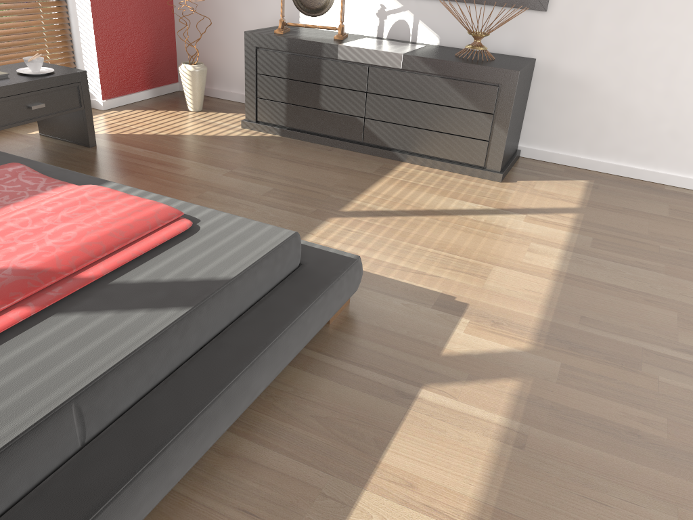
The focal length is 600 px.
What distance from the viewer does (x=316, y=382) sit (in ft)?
5.75

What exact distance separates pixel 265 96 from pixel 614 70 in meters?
2.09

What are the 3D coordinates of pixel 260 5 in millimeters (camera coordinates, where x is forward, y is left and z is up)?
(4204, 604, 1780)

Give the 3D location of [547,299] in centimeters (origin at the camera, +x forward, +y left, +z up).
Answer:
(227, -76, -15)

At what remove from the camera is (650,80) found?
337 cm

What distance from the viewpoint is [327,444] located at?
1541mm

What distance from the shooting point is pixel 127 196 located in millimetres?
1965

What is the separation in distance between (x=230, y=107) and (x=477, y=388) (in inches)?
129

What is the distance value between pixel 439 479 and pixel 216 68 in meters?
3.88

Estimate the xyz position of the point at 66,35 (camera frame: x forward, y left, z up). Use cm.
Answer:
(396, 184, 148)

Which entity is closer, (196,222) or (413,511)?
(413,511)

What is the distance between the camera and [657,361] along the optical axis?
1962 mm

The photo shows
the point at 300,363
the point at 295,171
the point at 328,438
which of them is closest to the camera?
the point at 328,438

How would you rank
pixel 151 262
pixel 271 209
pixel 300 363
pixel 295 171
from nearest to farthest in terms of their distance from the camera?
pixel 151 262, pixel 300 363, pixel 271 209, pixel 295 171

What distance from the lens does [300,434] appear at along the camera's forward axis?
5.14 ft

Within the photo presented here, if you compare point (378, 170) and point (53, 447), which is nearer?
point (53, 447)

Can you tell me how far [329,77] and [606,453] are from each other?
8.82ft

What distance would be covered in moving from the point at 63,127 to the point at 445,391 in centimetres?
281

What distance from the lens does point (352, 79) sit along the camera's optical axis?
353 centimetres

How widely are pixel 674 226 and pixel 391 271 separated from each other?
1.59 metres

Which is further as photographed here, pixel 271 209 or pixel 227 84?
pixel 227 84

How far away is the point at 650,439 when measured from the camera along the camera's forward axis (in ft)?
5.37

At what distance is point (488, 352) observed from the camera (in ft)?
6.37
